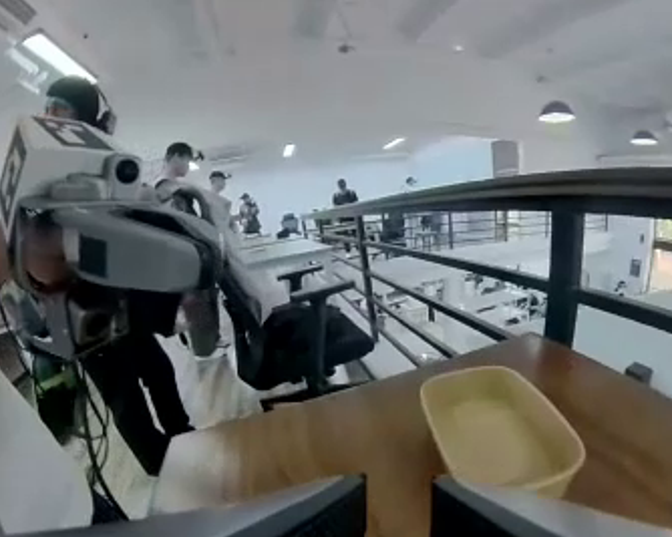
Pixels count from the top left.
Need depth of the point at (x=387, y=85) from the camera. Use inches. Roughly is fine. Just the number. 177
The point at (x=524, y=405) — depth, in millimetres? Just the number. 257
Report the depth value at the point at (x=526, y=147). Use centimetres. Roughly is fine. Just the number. 502
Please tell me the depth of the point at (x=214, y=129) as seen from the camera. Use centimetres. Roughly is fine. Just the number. 470
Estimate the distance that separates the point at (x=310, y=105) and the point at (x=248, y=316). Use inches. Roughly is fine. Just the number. 174
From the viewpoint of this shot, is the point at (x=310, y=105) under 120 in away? No.
